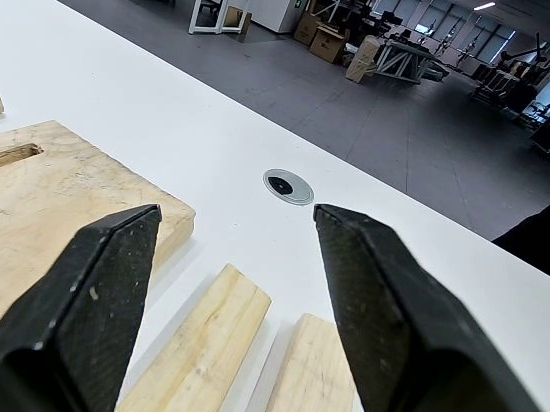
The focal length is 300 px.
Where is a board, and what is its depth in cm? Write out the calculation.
Position in the image: (187, 381)
Opposite edges: (172, 337), (231, 383)
Apparent size = √((231 - 172)² + (383 - 337)²) = 75 px
Real size ≈ 3.4 cm
Distance from the camera = focal length · real size / apparent size = 300 · 3.4 / 75 = 13.6 cm
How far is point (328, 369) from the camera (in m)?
0.160
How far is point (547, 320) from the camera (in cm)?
29.5
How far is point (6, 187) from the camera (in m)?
0.173
